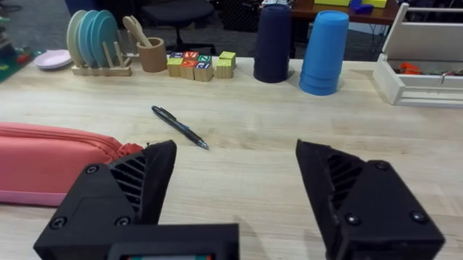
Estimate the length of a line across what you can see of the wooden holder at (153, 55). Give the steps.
Real size ≈ 5.8 cm
Edges: (139, 58), (166, 51)
Size in pixels = sqrt((166 - 139)^2 + (58 - 51)^2) = 28 px
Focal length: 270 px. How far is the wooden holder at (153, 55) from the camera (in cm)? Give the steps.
Distance from the camera = focal length * real size / size in pixels = 270 * 5.8 / 28 = 55.9 cm
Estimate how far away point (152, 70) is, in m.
0.582
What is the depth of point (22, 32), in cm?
301.7
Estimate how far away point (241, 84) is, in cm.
54.6
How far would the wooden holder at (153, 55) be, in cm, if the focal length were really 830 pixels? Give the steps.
Distance from the camera = focal length * real size / size in pixels = 830 * 5.8 / 28 = 171.9 cm
